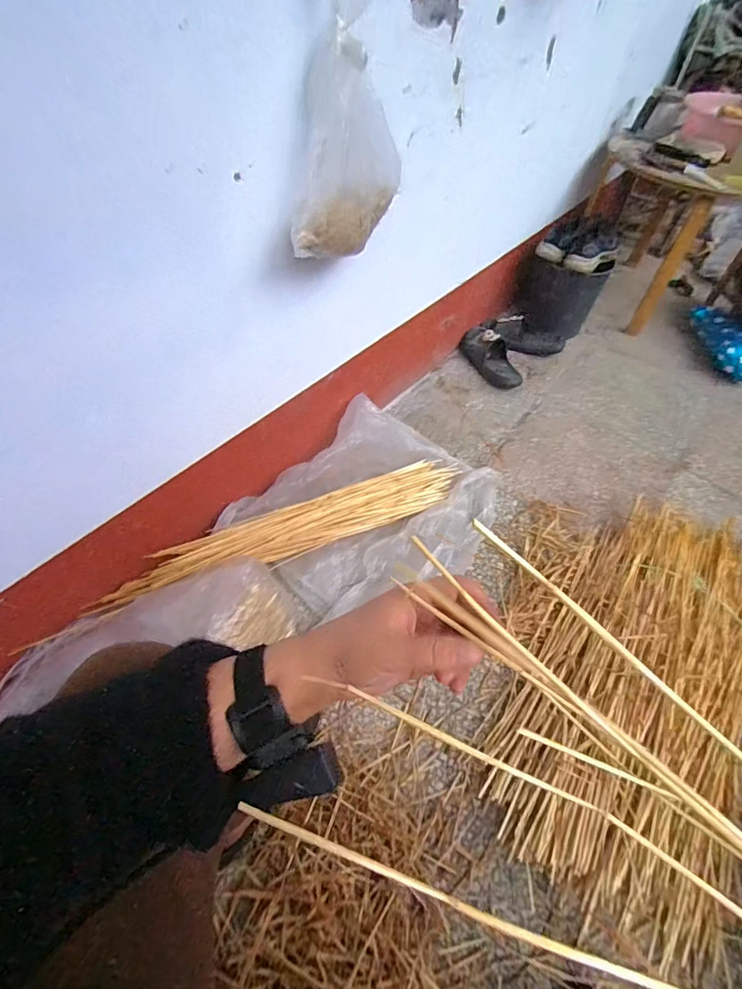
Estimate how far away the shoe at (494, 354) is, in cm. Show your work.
Edges: (468, 330), (517, 387)
Actual span across the view: about 23.3 cm
Span in pixels = sqrt((517 - 468)^2 + (387 - 330)^2) = 75 px
Focal length: about 440 px
Distance = focal length * actual span / span in pixels = 440 * 23.3 / 75 = 136.7 cm
